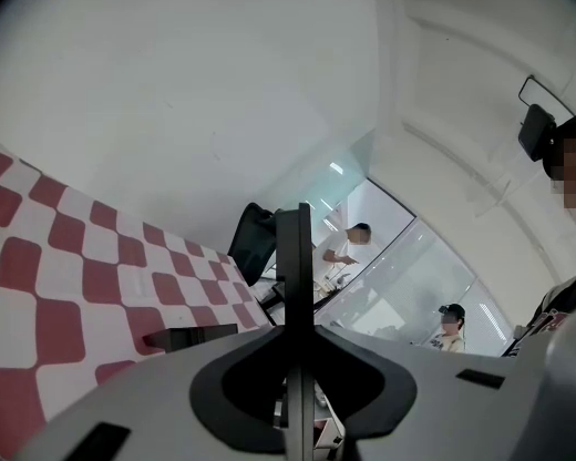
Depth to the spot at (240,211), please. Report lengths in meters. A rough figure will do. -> I'd estimate 1.35m.
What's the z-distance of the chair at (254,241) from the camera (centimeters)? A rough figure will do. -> Somewhere near 111cm.
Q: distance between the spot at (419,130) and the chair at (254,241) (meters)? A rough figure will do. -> About 2.91m, straight-line.
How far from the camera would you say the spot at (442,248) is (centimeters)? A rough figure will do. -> Around 163cm.
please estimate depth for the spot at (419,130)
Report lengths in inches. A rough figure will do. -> 78in or so.
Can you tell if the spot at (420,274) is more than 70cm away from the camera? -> yes
